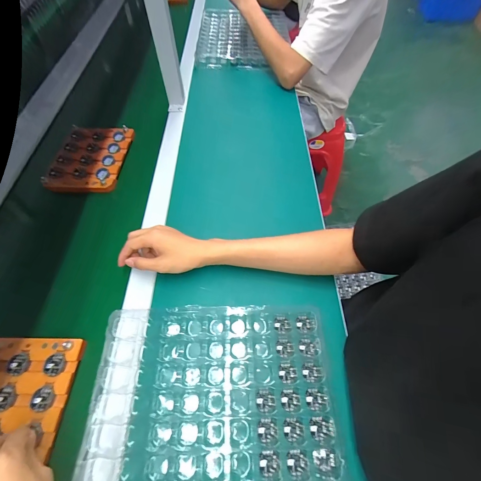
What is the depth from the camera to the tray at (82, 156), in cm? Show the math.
Opposite edges: (42, 185), (133, 130)
Real size across the view: about 23.6 cm
Size in pixels = sqrt((133 - 42)^2 + (185 - 130)^2) = 106 px
Focal length: about 260 px
Depth = focal length * real size / size in pixels = 260 * 23.6 / 106 = 57.9 cm
